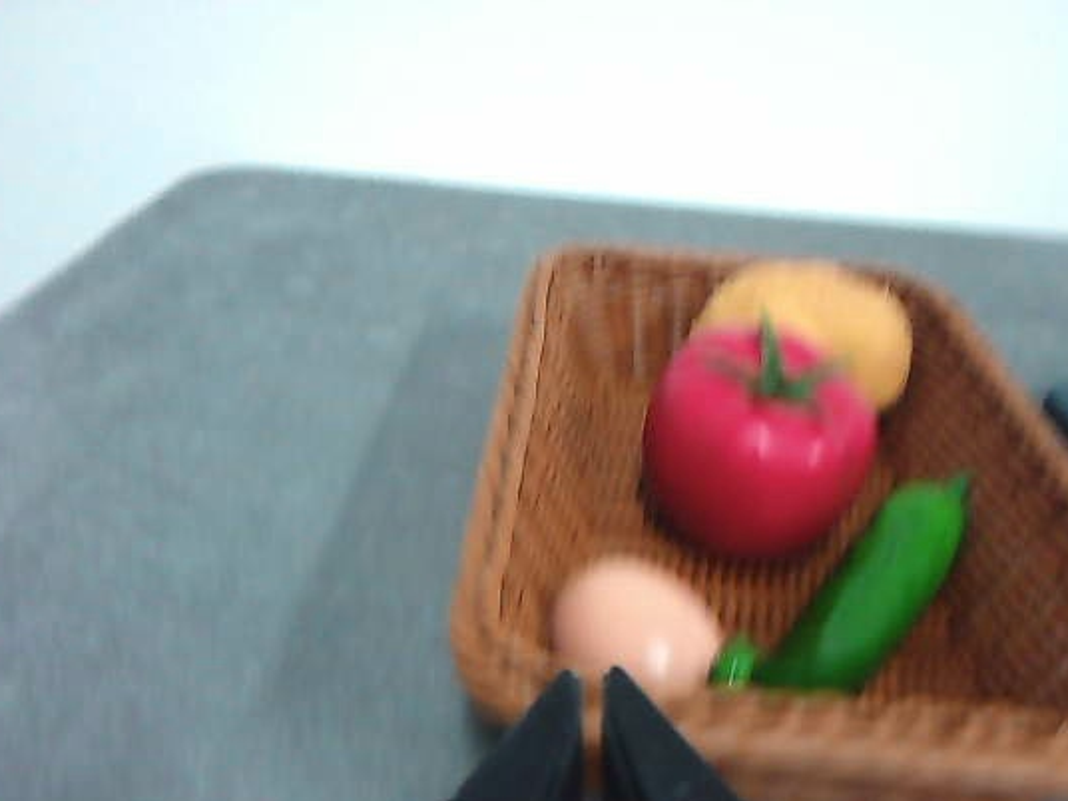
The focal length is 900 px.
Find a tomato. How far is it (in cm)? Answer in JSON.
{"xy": [762, 439], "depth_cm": 28.2}
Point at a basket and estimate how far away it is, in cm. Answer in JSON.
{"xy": [1053, 678], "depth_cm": 26.4}
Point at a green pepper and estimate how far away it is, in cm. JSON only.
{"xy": [893, 568], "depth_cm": 28.8}
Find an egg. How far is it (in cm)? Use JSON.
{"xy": [628, 616], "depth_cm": 24.8}
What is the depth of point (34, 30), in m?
0.632
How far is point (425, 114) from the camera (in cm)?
67.3
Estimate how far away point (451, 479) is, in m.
0.377
